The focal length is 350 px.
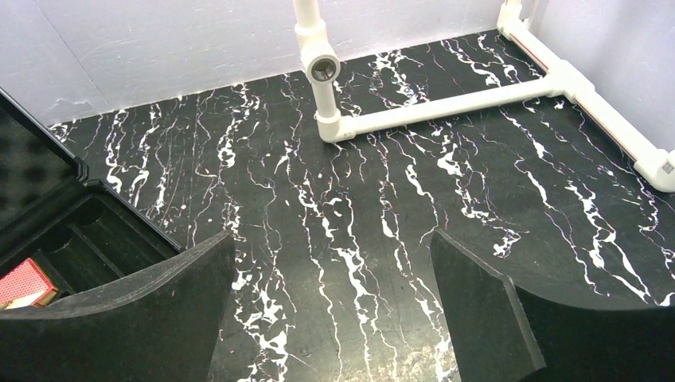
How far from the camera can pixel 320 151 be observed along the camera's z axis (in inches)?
19.80

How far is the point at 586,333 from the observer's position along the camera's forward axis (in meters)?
0.058

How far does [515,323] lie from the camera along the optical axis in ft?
0.263

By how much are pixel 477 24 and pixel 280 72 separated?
0.378m

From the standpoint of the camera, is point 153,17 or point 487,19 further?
point 487,19

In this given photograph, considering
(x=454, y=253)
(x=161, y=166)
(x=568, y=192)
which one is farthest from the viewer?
(x=161, y=166)

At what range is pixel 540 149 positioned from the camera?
0.465 meters

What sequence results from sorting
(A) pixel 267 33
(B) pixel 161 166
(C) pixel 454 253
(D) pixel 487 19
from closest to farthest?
(C) pixel 454 253 → (B) pixel 161 166 → (A) pixel 267 33 → (D) pixel 487 19

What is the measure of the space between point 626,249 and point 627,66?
0.909ft

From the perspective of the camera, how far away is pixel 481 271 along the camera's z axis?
0.323ft

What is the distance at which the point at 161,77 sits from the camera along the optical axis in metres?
0.590

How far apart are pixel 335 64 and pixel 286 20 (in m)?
0.254

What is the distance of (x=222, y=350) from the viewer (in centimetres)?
35.0

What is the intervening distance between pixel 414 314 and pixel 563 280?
16.1 centimetres

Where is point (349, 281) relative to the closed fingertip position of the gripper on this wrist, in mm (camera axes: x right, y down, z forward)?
(14, 77, 231)

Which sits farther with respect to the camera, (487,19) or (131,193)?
(487,19)

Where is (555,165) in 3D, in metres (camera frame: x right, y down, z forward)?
(0.284, -0.038, 0.447)

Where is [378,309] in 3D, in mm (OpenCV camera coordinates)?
(42, 120, 359)

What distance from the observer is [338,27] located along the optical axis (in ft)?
1.971

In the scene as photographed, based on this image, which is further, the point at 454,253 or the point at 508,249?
the point at 508,249

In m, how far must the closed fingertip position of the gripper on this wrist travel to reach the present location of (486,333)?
0.072

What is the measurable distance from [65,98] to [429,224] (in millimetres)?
629

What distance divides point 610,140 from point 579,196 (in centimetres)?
11.6

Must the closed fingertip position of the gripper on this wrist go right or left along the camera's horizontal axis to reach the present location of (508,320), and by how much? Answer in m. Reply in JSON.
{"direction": "right", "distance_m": 0.043}

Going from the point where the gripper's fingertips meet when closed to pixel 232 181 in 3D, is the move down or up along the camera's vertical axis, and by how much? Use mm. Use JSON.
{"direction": "up", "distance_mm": 37}

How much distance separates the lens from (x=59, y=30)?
1.663ft

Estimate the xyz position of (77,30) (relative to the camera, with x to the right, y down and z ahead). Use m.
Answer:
(-0.391, -0.246, 0.512)
